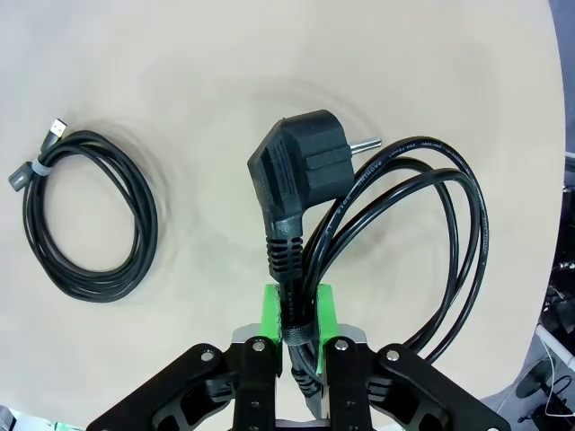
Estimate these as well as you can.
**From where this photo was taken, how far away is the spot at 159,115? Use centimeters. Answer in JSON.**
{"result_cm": 23.3}

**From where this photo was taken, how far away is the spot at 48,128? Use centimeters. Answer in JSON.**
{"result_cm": 22.8}

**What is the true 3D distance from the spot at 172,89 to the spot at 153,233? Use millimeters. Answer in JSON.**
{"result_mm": 117}

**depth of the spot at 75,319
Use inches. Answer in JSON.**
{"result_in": 11.3}

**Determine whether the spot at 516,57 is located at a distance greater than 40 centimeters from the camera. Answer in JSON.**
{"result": false}

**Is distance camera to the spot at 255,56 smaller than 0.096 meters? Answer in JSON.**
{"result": false}

